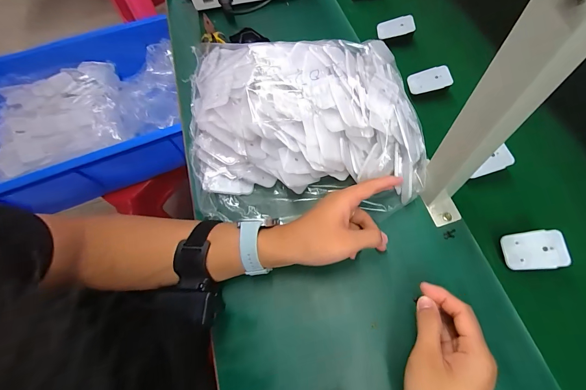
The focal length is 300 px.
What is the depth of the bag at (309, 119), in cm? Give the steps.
Opposite edges: (190, 132), (423, 132)
True size ≈ 32.8 cm
Size in the image = 423 − 190 = 233 px
Depth = focal length × true size ÷ size in the image = 300 × 32.8 ÷ 233 = 42.2 cm
